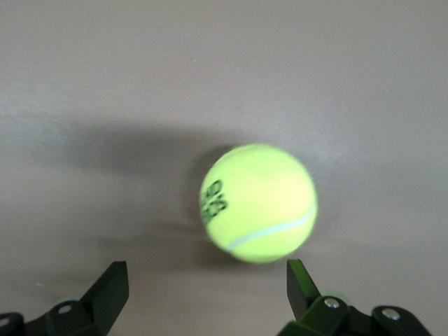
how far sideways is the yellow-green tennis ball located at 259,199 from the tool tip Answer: It comes to 2.7 centimeters right.
